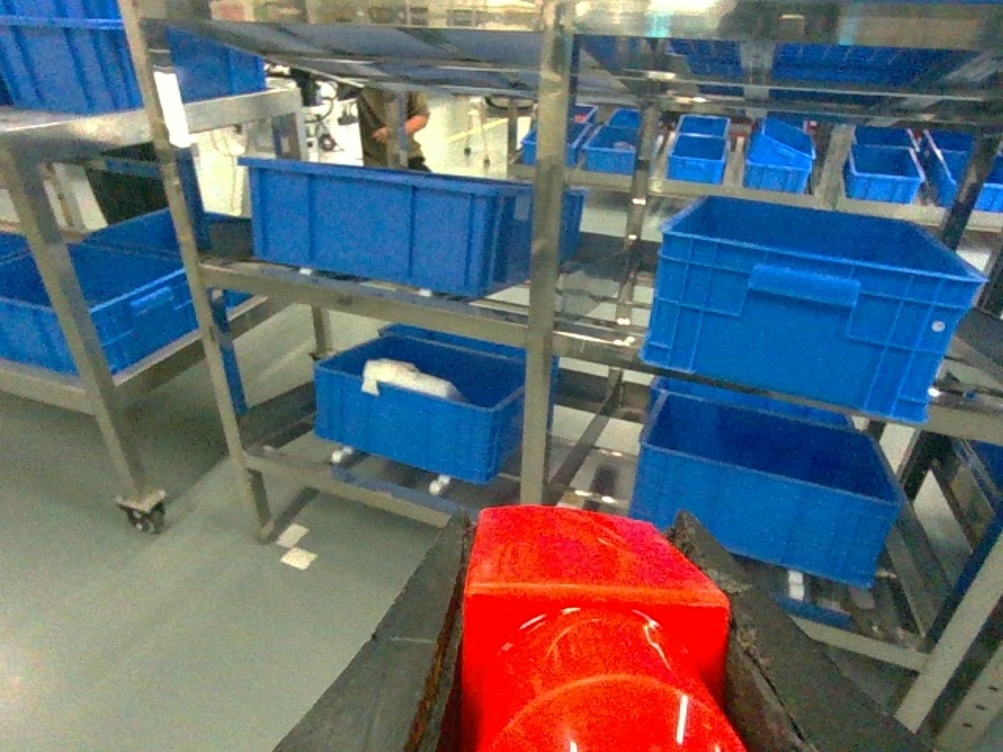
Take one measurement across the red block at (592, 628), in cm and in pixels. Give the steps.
Actual span ≈ 3.3 cm
Edge pixels: (461, 628), (729, 628)
Span in pixels = 729 - 461 = 268 px
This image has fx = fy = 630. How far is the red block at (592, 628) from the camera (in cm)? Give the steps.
Distance = focal length × actual span / span in pixels = 630 × 3.3 / 268 = 7.8 cm
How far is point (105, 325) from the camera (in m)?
1.299
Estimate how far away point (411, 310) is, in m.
0.975
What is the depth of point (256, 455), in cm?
131.2
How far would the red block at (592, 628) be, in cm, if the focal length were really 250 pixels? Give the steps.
Distance = focal length × actual span / span in pixels = 250 × 3.3 / 268 = 3.1 cm
